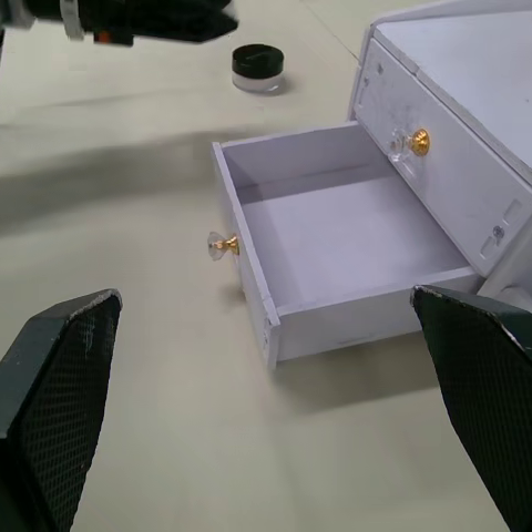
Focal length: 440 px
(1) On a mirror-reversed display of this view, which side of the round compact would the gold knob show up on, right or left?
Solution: left
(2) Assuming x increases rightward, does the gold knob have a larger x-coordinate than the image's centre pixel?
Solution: yes
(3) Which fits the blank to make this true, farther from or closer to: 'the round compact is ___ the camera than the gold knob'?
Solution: farther from
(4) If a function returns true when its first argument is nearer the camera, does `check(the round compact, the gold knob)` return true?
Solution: no
